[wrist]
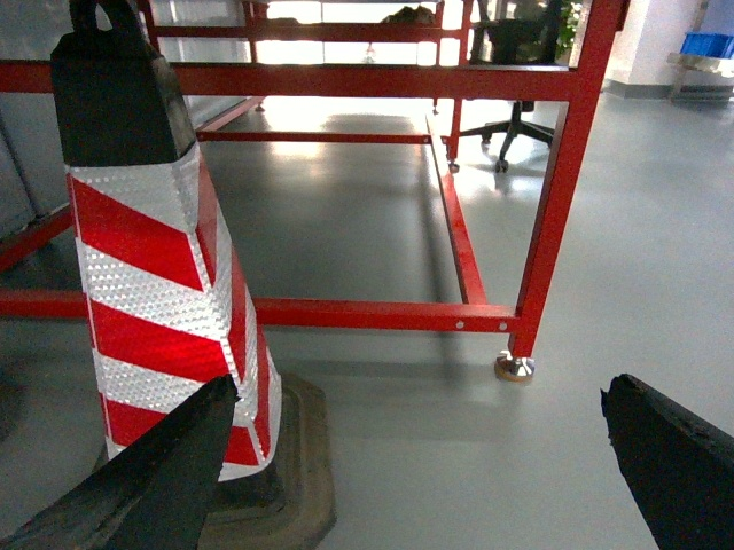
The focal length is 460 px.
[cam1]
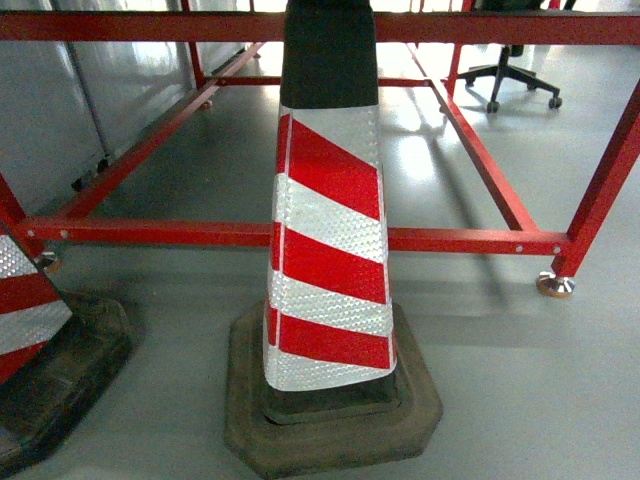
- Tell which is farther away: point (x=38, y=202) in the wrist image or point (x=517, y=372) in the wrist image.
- Point (x=38, y=202) in the wrist image is further.
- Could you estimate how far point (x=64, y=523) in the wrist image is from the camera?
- Looks like 59 mm.
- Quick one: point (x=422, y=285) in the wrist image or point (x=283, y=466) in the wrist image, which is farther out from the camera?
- Probably point (x=422, y=285) in the wrist image.
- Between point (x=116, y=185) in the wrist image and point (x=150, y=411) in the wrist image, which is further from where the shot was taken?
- Point (x=150, y=411) in the wrist image is farther.
